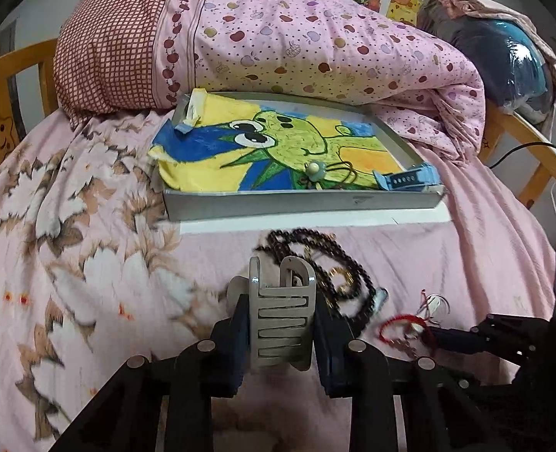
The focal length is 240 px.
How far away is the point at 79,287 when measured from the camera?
118 mm

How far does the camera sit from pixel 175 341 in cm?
11.9

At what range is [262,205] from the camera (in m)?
0.199

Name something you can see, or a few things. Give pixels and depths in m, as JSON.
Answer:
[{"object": "rolled pink quilt", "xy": [316, 47], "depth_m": 0.270}, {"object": "corded pendant", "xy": [314, 170], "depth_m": 0.242}, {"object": "silver slotted metal buckle", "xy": [282, 320], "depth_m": 0.093}, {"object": "silver tray", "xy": [301, 206], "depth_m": 0.214}, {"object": "blue watch", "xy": [409, 179], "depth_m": 0.249}]

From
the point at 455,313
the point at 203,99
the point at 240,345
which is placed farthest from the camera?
the point at 203,99

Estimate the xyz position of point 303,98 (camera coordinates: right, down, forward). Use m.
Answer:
(0.044, -0.225, 0.371)

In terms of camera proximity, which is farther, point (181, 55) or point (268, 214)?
point (181, 55)

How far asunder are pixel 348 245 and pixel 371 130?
0.304 m

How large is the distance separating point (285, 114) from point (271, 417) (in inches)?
15.95

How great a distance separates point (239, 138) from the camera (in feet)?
0.977

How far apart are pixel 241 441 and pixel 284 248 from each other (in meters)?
0.143

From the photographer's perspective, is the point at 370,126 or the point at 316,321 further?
the point at 370,126

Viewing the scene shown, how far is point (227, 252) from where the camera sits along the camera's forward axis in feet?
0.587

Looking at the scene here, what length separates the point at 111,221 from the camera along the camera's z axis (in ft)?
0.553

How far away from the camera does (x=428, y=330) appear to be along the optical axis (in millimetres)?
147

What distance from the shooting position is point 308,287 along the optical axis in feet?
0.325

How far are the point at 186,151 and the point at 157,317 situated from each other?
0.632 feet

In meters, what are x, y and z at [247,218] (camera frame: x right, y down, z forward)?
(-0.027, -0.006, 0.207)
